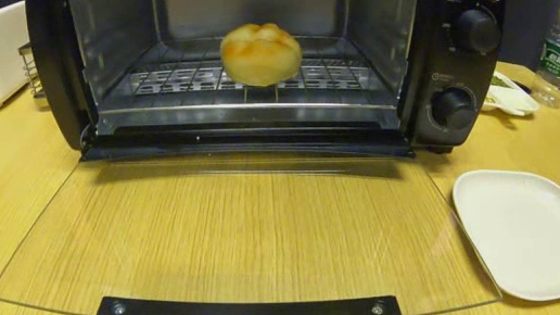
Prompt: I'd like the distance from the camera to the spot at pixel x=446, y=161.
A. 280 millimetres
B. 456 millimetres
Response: A. 280 millimetres

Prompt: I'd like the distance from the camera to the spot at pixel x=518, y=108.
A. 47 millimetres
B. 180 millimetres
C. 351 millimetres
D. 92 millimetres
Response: C. 351 millimetres

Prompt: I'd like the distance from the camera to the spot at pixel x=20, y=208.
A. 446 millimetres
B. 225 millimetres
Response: B. 225 millimetres

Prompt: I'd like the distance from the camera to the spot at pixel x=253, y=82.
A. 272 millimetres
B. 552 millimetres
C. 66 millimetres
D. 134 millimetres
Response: A. 272 millimetres

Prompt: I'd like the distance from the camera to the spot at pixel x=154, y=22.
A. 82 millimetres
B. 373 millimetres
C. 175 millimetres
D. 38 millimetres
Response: B. 373 millimetres

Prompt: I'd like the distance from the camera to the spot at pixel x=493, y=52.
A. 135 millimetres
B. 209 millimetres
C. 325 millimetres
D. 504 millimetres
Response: B. 209 millimetres

